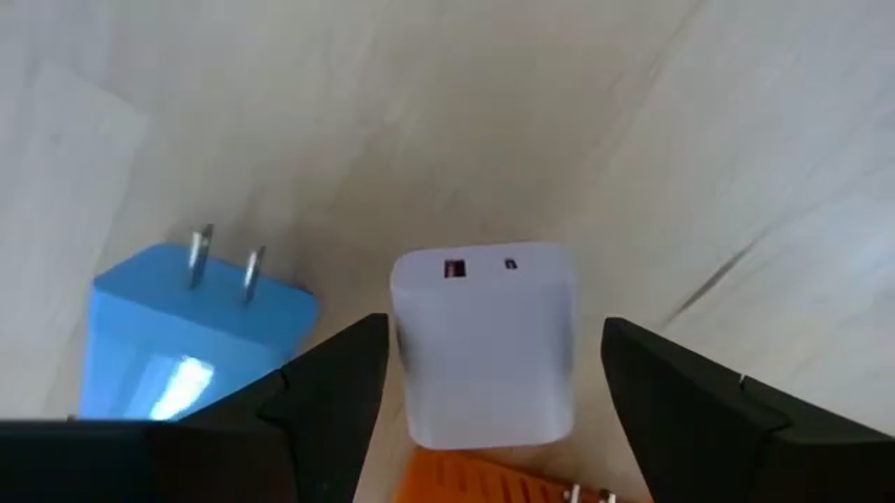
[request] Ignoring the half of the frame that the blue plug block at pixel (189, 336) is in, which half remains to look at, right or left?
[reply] Right.
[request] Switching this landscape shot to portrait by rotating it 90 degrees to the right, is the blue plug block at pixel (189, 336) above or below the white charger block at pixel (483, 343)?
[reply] Above.
